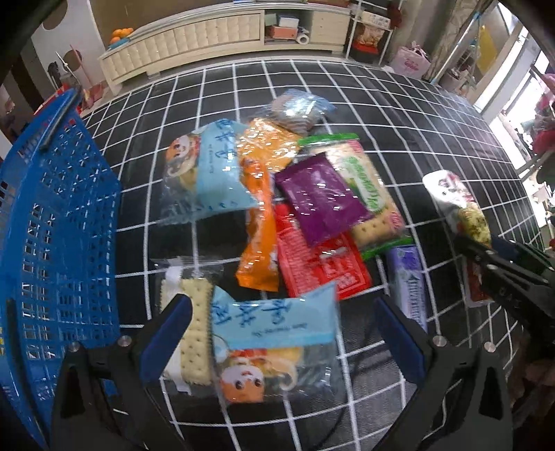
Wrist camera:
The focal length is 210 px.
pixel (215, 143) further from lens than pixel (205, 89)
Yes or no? No.
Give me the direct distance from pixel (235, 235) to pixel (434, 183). Approximately 19.7 centimeters.
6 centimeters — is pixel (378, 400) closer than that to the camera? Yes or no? No.
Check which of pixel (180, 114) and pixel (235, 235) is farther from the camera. Pixel (180, 114).
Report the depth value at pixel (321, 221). Approximately 16.4 centimeters.
